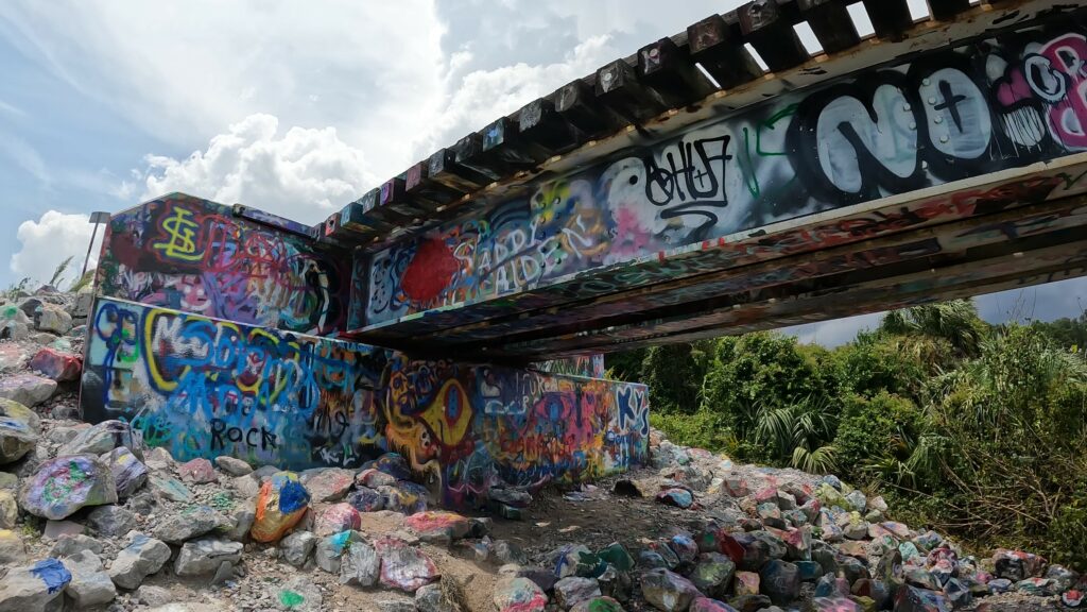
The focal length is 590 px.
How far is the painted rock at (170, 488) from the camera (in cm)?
462.3
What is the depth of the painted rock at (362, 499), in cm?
595.7
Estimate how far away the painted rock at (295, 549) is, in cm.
455.5
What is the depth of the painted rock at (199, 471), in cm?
519.9
